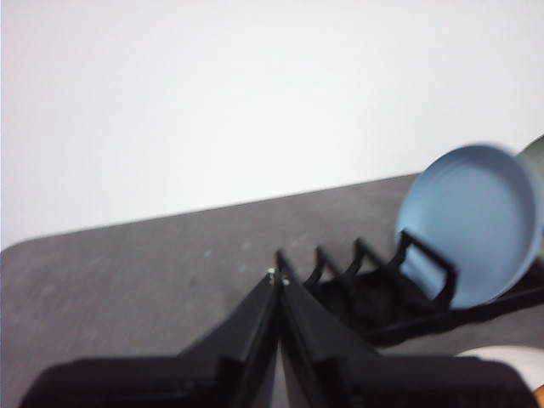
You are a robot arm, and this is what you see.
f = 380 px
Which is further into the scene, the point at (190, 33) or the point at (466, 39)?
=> The point at (466, 39)
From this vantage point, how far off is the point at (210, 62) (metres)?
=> Approx. 0.723m
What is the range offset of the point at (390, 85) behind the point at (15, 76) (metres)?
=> Approx. 0.173m
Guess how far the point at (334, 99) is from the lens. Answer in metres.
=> Approx. 0.807m
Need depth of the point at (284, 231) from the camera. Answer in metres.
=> Approx. 0.689m
